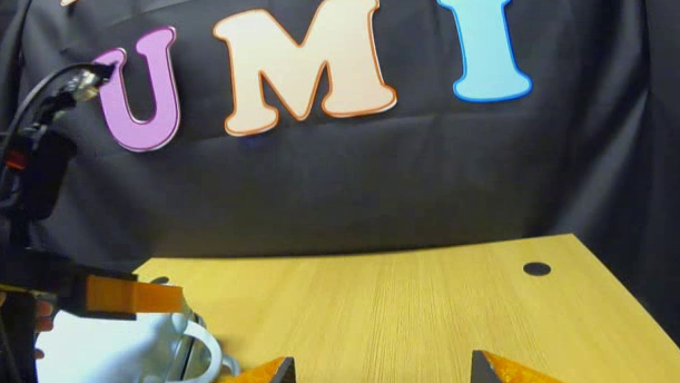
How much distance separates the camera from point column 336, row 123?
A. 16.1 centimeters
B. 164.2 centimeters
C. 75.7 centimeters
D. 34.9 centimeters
C.
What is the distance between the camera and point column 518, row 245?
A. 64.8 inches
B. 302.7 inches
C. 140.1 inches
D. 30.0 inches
D.
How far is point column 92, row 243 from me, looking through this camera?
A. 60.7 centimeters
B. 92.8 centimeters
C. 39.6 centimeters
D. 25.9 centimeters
B.
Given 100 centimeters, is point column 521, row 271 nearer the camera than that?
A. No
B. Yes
B.
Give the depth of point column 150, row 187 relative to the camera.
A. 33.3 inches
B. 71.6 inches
A.
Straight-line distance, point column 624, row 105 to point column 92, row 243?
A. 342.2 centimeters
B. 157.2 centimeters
B.
